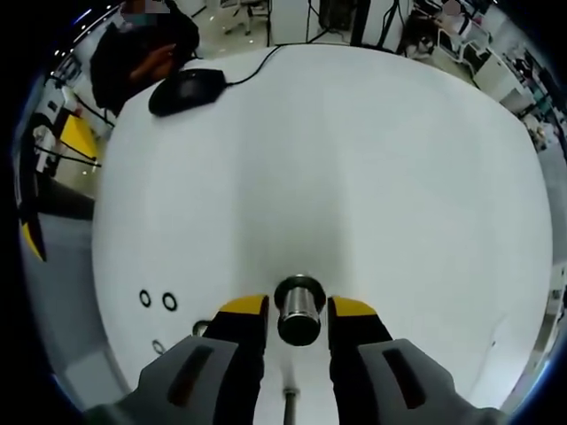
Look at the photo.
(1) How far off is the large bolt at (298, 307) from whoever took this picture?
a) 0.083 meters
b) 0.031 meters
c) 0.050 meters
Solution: a)
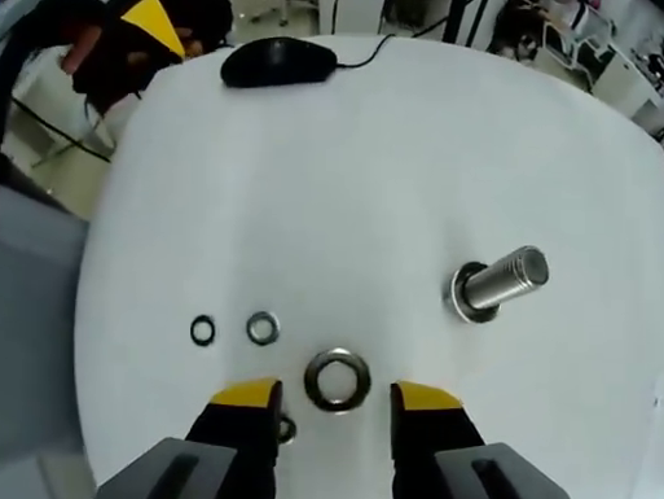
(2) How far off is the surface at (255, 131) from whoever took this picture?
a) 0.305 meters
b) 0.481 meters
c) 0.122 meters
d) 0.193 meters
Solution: d)
